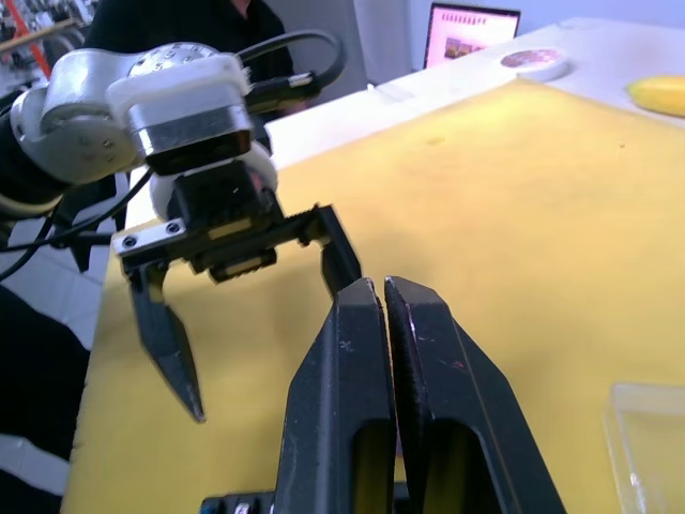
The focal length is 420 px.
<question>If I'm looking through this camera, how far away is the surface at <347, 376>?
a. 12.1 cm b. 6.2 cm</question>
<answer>b</answer>
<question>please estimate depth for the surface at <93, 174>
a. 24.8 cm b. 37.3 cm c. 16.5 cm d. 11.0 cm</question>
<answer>a</answer>
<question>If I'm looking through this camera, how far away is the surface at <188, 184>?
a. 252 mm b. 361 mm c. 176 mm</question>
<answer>c</answer>
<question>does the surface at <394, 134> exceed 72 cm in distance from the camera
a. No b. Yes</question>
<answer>a</answer>
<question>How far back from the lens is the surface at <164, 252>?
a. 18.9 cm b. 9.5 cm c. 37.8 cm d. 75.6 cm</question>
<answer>a</answer>
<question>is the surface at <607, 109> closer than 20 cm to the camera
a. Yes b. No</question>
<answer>b</answer>
